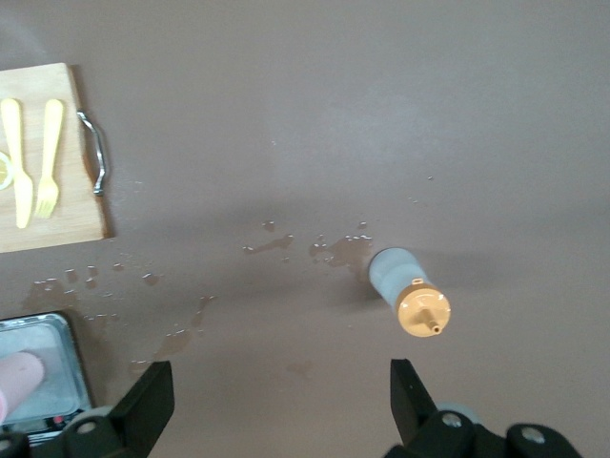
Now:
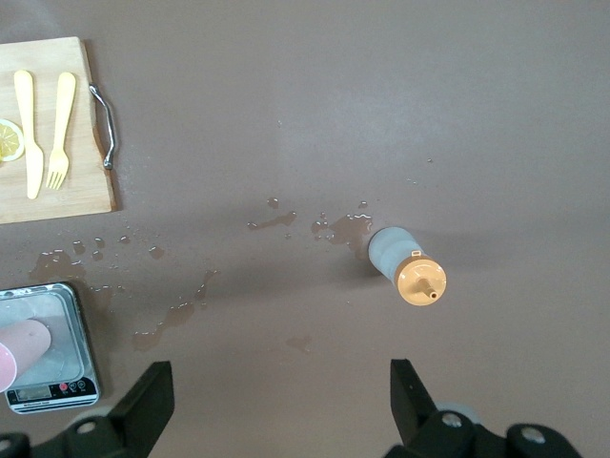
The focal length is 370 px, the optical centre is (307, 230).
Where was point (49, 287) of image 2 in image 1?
[41, 318]
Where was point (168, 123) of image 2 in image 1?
[159, 147]
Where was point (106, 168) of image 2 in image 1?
[97, 195]
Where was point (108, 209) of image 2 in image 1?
[100, 236]
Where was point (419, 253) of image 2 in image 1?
[421, 281]
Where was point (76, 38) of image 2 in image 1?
[63, 64]
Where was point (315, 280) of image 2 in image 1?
[314, 304]
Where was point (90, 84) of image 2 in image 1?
[78, 110]
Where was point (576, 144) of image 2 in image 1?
[584, 157]
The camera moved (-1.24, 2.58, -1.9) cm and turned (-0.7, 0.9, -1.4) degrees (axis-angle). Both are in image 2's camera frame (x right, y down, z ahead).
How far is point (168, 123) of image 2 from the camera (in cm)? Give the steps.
Match in image 1: (159, 147)
Lens distortion: small
With the camera's turn undone = (159, 147) rotated by (0.7, -0.9, 1.4) degrees = (154, 138)
Disparity in y = 138 - 123 = 15 px
Pixels from centre = 138 - 230 = -92 px
Depth = (focal length * move down - pixels from centre * move ahead) / disparity = (370 * 2.58 - (-92) * (-1.9)) / 15 = (954.6 - 174.8) / 15 = 779.8 / 15 = 52.0 cm
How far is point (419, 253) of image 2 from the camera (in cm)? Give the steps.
Match in image 1: (421, 281)
Lens distortion: small
With the camera's turn undone = (421, 281) rotated by (0.7, -0.9, 1.4) degrees = (413, 279)
Disparity in y = 279 - 253 = 26 px
Pixels from centre = 279 - 230 = 49 px
Depth = (focal length * move down - pixels from centre * move ahead) / disparity = (370 * 2.58 - 49 * (-1.9)) / 26 = (954.6 - (-93.1)) / 26 = 1047.7 / 26 = 40.3 cm
